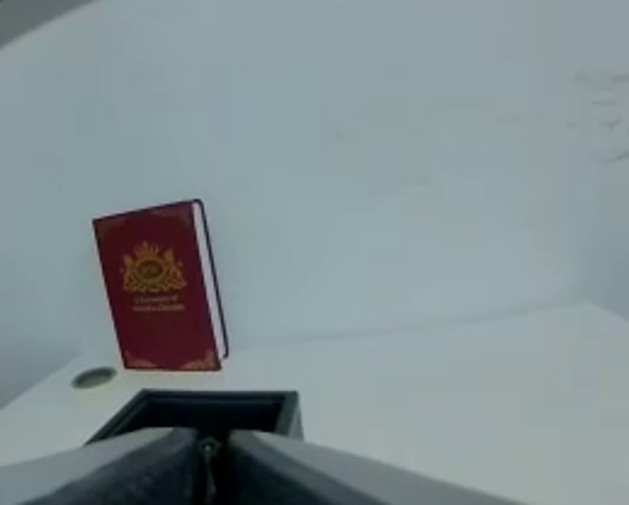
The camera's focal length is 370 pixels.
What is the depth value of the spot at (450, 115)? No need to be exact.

47 cm

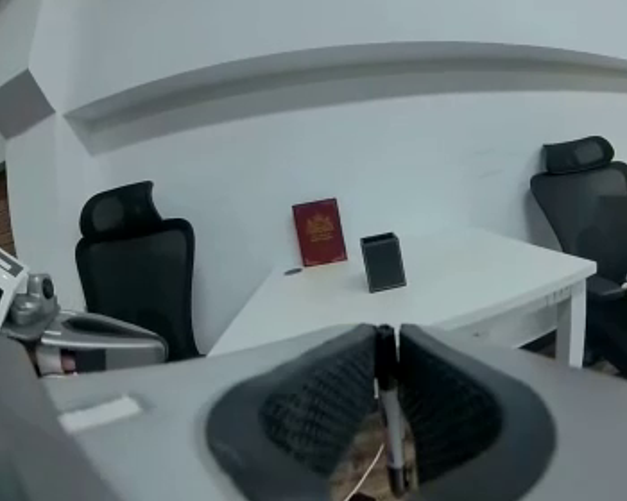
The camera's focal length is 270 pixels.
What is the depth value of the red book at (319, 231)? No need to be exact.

95 cm

